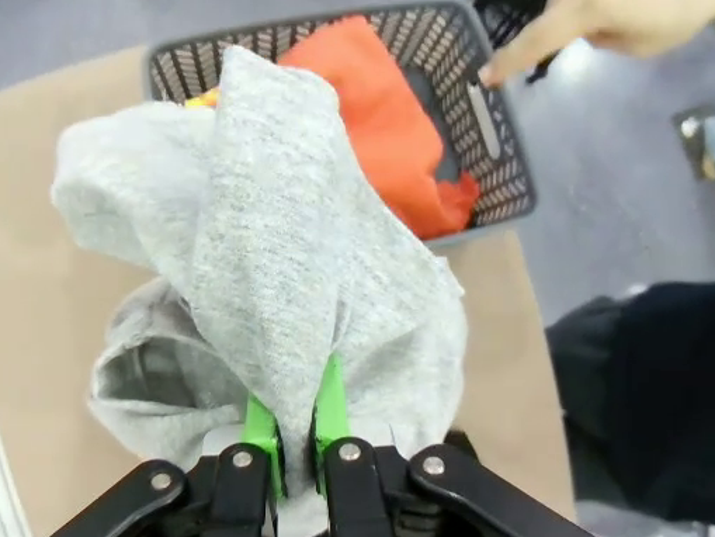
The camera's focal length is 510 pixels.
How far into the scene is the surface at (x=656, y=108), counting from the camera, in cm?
That's 174.3 cm.
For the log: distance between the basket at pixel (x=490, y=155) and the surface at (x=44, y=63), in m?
1.507 m or so.
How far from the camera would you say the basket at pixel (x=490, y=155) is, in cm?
The basket at pixel (x=490, y=155) sits about 47.0 cm away.
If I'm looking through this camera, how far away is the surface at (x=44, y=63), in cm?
The surface at (x=44, y=63) sits about 132.1 cm away.
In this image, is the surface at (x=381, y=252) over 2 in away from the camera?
Yes.
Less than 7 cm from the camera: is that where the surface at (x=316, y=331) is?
No.
